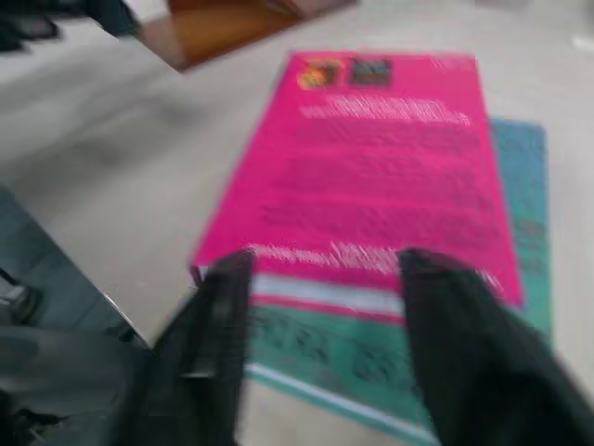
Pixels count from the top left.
What distance separates the point at (222, 282) from the camera in m?
Answer:
0.077 m.
How far is the point at (244, 355) from where the picture was taken in m?
Answer:
0.079 m.
Based on this photo, what's the distance between the point at (244, 355) and the point at (222, 282) in m?
Answer:
0.017 m.
Estimate depth: the point at (28, 306). Report lengths in m.
Answer:
0.992 m.
